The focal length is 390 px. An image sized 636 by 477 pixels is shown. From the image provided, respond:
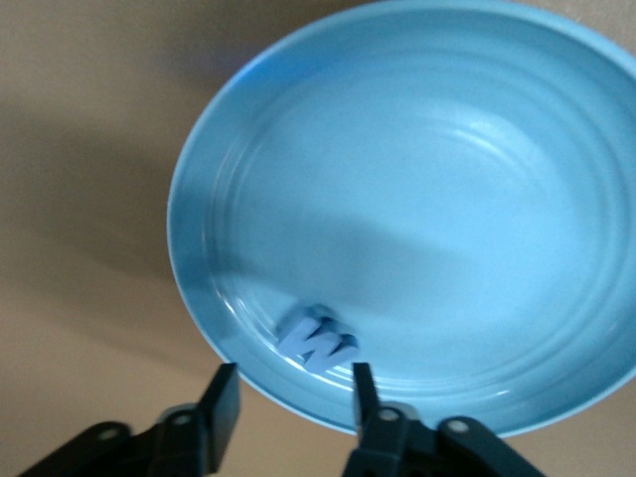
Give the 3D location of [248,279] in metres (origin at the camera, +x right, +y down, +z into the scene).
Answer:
(-0.034, 0.019, 0.182)

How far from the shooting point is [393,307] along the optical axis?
179 mm

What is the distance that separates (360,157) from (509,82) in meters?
0.055

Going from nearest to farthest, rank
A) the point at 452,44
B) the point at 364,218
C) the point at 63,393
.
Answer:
the point at 452,44
the point at 364,218
the point at 63,393

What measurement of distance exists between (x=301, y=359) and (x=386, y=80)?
5.51 inches

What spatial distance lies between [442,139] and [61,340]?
0.258 metres

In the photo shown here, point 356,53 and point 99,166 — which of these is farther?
point 99,166

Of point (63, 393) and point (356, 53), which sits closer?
point (356, 53)

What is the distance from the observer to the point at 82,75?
0.156 metres

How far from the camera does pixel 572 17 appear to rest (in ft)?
0.393

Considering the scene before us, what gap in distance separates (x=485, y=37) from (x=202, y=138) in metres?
0.097

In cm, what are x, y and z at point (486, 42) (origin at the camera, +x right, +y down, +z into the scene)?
(5.0, -5.9, 11.4)

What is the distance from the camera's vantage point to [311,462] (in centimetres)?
26.7

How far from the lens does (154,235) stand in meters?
0.190

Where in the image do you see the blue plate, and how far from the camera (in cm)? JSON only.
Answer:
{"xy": [417, 129], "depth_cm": 13.8}

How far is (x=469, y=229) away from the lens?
15.4 cm

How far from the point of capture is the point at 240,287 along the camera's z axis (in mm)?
184

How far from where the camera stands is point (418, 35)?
11.6 cm
